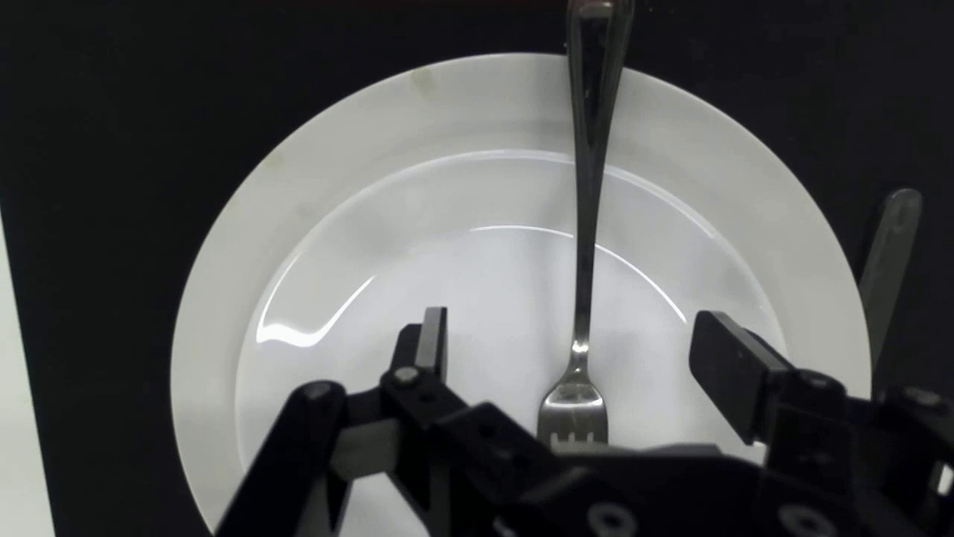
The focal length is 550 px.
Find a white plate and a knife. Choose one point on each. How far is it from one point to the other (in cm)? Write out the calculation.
White plate: at (357, 141), depth ≈ 18.1 cm
Knife: at (891, 260), depth ≈ 19.9 cm
Difference across the image ≈ 19.4 cm
Depth difference = 19.9 − 18.1 = 1.8 cm
Distance = √(difference across the image² + depth difference²) = √(19.4² + 1.8²) = 19.5 cm
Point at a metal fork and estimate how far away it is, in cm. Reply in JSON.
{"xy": [585, 246], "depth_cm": 18.2}
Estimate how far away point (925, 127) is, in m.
0.190
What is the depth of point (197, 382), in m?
0.200
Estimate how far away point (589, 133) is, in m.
0.168
